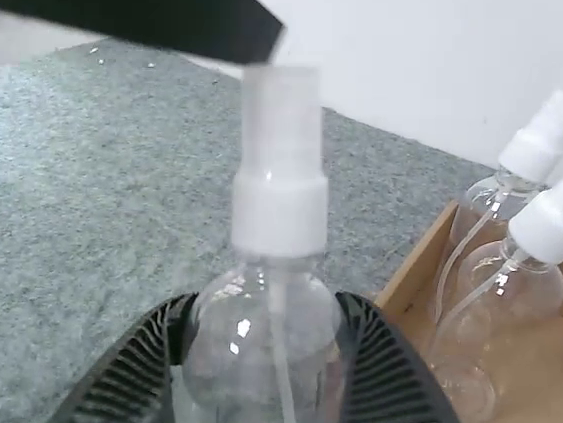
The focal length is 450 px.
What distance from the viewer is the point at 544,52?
41.6 centimetres

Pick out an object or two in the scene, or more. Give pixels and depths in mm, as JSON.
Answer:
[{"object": "bottle", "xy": [245, 332], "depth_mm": 108}]

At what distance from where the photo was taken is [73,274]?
287mm

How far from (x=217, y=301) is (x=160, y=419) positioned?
0.03m

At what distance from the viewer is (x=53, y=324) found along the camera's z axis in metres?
0.26

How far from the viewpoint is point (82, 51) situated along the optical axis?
586 mm

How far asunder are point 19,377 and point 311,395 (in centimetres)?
19.3

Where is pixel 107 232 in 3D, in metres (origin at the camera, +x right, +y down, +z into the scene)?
(-0.121, 0.015, 0.315)

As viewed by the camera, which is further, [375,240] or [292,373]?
[375,240]

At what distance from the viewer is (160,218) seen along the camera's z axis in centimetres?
32.9

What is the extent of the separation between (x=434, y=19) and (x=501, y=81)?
9.1 centimetres

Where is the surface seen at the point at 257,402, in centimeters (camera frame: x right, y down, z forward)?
(-0.6, 4.7, 11.1)

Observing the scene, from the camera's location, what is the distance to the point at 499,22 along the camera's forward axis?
1.383 feet

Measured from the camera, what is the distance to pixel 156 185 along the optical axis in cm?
36.2

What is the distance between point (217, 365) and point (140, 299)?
0.18m

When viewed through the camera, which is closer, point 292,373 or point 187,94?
point 292,373

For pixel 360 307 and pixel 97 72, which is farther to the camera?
pixel 97 72

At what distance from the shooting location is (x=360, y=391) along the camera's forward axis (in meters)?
0.09
